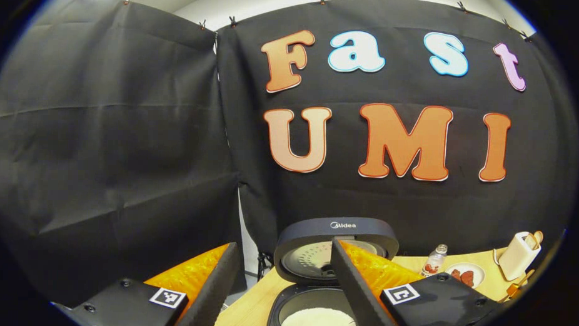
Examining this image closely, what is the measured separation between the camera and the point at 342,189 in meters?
0.799

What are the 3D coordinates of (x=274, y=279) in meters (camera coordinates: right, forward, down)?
(-0.043, 0.566, 0.446)

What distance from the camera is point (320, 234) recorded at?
10.32 inches

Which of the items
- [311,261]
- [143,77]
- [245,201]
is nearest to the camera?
[311,261]

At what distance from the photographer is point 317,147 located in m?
0.824

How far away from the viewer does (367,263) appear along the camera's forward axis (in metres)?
0.108

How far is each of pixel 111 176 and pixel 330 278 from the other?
70.5cm

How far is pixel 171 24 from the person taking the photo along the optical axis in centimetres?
62.2

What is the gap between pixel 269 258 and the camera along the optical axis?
115.6 cm

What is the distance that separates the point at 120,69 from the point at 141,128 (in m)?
0.280

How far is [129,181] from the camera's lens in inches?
20.45

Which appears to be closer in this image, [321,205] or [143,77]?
[143,77]

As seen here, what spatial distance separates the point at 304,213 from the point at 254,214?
0.332 m

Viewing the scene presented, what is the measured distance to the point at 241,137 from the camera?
1027 mm

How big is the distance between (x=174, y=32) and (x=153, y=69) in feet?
0.971

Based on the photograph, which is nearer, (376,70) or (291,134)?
(376,70)

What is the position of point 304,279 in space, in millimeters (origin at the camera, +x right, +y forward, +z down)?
(36, 369, 290)
